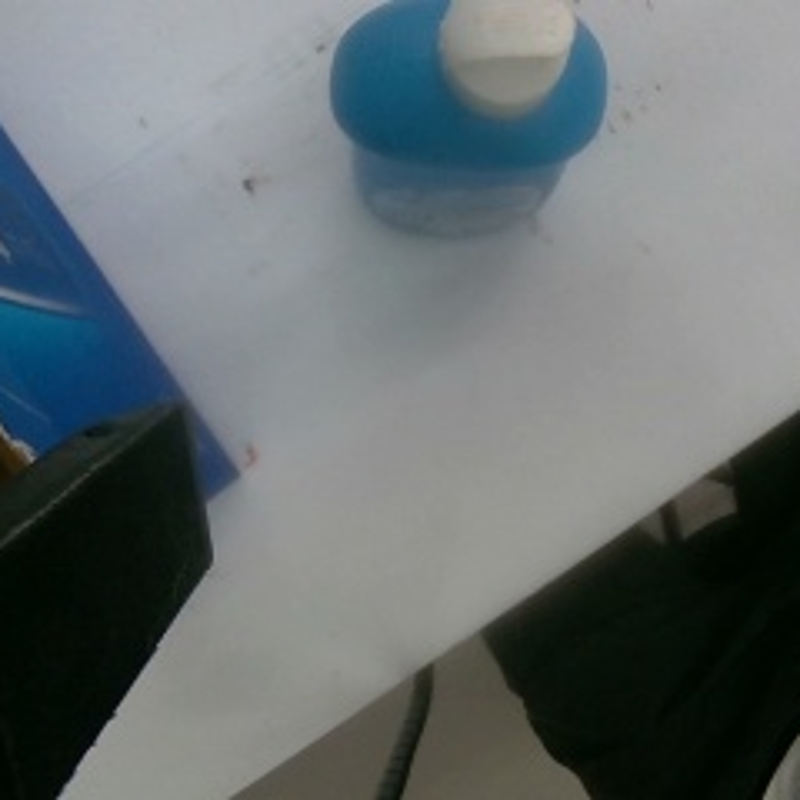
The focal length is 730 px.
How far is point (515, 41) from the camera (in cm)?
17.6
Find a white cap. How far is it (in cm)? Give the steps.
Position in the image: (508, 38)
Endpoints: (445, 58), (565, 58)
Size in pixels = 565 - 445 = 120 px
Actual size ~ 3.0 cm
Distance = focal length * actual size / size in pixels = 730 * 3.0 / 120 = 18.2 cm
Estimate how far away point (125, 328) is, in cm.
33.8
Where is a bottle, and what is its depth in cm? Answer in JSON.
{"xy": [465, 75], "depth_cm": 18.4}
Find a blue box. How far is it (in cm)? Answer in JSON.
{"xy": [41, 358], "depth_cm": 24.5}
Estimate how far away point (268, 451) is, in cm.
37.1
